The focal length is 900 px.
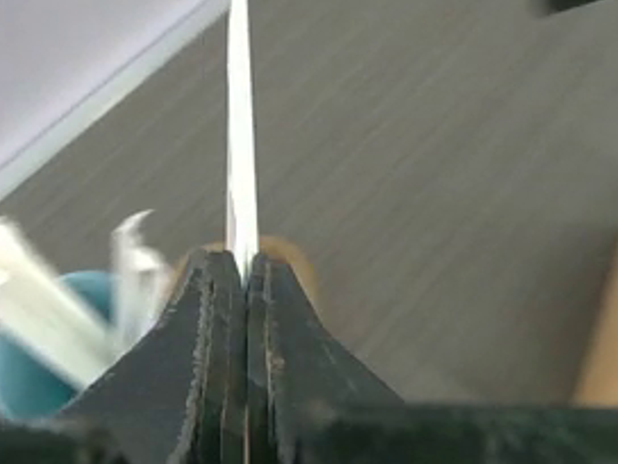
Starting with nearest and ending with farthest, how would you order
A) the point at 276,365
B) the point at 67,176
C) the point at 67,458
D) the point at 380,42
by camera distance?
the point at 67,458, the point at 276,365, the point at 67,176, the point at 380,42

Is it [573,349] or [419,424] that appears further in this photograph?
[573,349]

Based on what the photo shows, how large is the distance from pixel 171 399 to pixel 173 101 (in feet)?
2.412

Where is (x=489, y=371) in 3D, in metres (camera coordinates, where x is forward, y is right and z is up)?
(0.674, 0.132, -0.102)

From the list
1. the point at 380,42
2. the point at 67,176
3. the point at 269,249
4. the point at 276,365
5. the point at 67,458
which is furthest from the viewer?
the point at 380,42

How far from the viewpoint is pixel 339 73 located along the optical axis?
0.809 meters

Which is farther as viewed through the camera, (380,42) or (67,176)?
(380,42)

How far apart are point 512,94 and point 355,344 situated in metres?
0.274

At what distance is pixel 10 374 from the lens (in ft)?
1.758

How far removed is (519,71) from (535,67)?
16 millimetres

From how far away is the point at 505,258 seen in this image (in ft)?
2.354

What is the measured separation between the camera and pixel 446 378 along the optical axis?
67.1cm

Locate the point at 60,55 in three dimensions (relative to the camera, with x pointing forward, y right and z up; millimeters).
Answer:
(765, -219, 155)

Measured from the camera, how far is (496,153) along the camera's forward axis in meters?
0.765

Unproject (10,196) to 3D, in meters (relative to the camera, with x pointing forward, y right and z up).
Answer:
(0.755, -0.257, 0.030)

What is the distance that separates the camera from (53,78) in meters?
0.778

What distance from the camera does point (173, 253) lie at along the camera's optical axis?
726 mm

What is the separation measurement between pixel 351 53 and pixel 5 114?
0.315 meters

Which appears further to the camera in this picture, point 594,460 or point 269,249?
point 269,249

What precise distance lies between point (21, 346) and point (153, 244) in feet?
0.654

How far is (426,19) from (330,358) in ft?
2.555

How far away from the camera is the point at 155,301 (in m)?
0.519

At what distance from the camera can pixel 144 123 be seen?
2.587 feet
